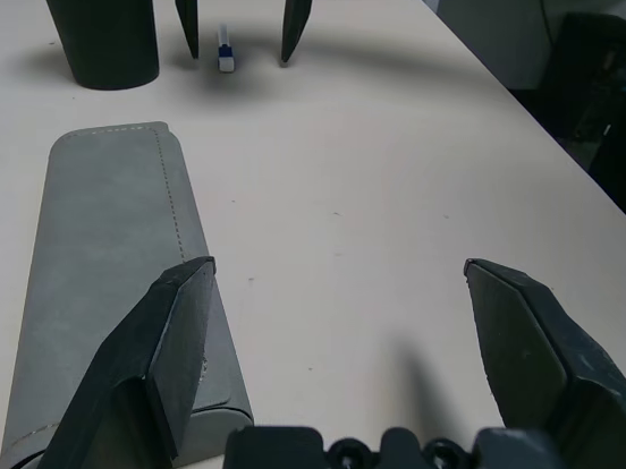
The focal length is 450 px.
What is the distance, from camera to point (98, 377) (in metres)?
0.076

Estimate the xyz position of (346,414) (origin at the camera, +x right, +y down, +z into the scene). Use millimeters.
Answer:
(10, 53, 131)

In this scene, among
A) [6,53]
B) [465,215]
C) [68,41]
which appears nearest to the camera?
[465,215]

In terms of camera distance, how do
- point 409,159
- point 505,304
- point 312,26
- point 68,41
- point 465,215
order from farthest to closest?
point 312,26 > point 68,41 > point 409,159 > point 465,215 > point 505,304

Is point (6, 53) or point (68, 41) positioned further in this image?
point (6, 53)

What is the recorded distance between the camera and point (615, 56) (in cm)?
160.7

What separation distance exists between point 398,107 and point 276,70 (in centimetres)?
10.5

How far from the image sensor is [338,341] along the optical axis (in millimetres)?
151

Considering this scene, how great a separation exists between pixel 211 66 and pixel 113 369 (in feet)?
1.043

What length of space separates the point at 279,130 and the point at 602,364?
0.732 ft

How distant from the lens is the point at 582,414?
0.074 meters

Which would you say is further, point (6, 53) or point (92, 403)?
point (6, 53)

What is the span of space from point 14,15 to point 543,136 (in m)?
0.481

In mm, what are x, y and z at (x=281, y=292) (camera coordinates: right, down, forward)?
(-12, 22, 168)

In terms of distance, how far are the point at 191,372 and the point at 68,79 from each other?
0.975 ft

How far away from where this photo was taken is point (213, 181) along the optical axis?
224 mm

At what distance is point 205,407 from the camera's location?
0.354ft

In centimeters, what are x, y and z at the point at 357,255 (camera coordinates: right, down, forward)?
(1.9, 0.9, 18.6)

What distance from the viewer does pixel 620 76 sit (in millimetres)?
1657

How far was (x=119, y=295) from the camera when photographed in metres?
0.131

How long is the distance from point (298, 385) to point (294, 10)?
0.281 m

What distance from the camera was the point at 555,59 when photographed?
6.296 ft
